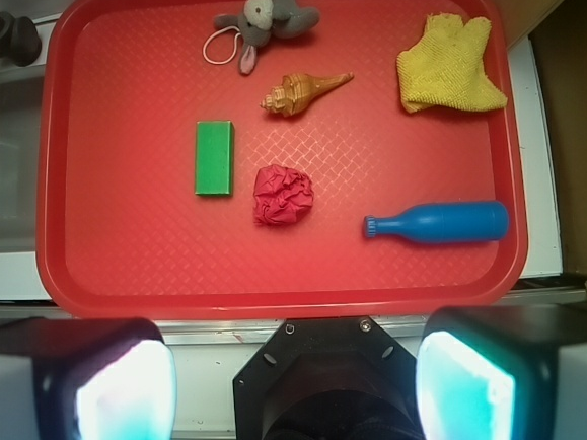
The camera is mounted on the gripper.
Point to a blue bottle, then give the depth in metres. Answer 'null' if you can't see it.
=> 442,222, 0.27 m
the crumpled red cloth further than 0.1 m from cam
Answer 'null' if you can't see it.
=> yes
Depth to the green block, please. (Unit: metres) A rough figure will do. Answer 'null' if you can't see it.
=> 0.28
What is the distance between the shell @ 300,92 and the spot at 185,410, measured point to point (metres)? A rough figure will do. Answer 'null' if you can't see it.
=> 0.29
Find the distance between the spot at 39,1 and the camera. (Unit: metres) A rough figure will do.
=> 0.30
